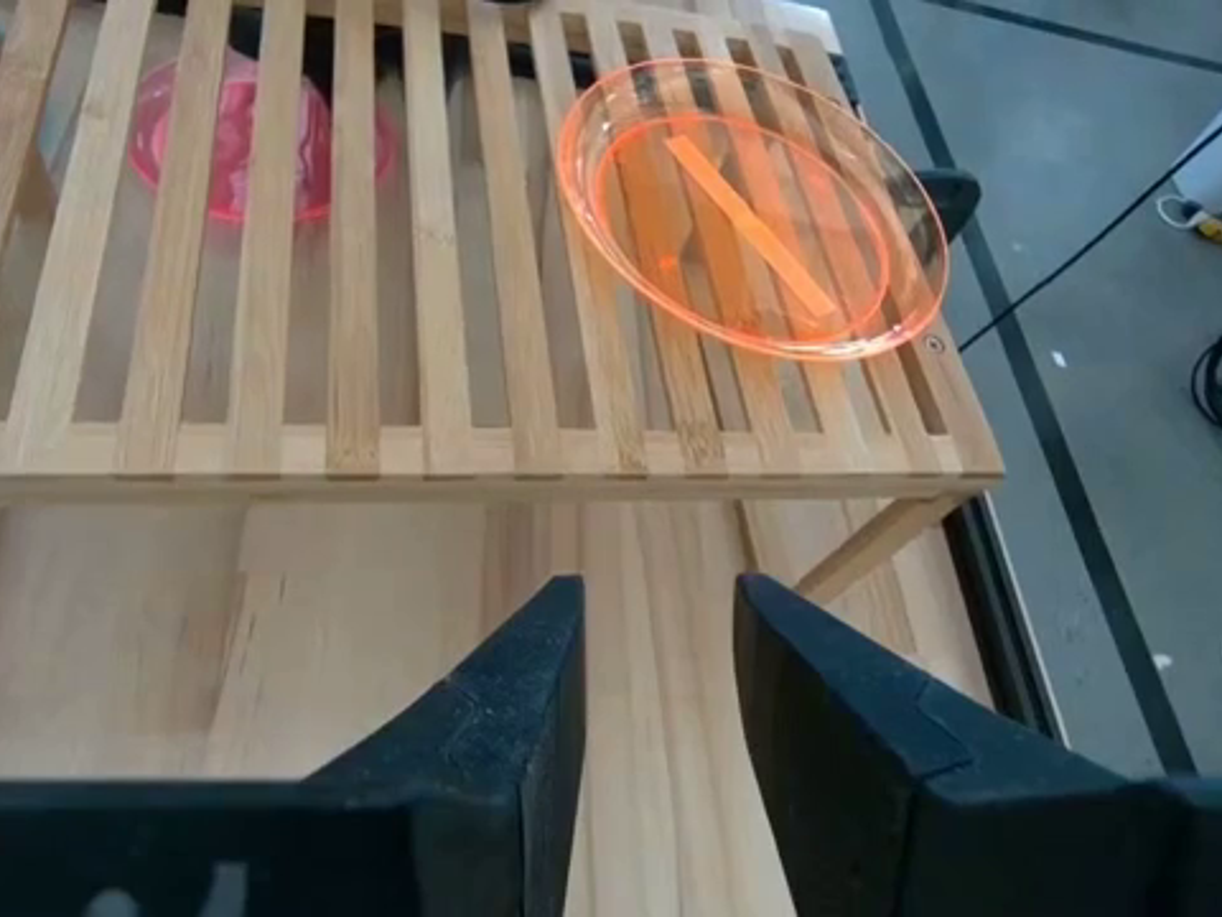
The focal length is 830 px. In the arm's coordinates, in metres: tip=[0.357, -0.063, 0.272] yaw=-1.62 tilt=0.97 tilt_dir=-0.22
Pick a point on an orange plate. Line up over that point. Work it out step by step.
Orange plate: at (752, 207)
Going straight down, the gripper lands at: (518, 795)
Error right in the picture ≈ 0.079 m
Error up in the picture ≈ 0.218 m
Picture right, in the arm's axes = (cos(yaw), sin(yaw)) = (cos(-1.62), sin(-1.62)) = (-0.049, -0.999)
Picture up, in the arm's axes = (-sin(yaw), cos(yaw)) = (0.999, -0.049)
Move = error right × picture right + error up × picture up = 0.079 × (-0.049, -0.999) + 0.218 × (0.999, -0.049) = (0.214, -0.090) m
Target = tip + move = (0.357, -0.063) + (0.214, -0.090) = (0.571, -0.153) m
Distance to move = √(0.214² + (-0.090)²) = 0.232 m
Lined up before the move (within 0.02 m)? 0.232 ≥ 0.02, so no
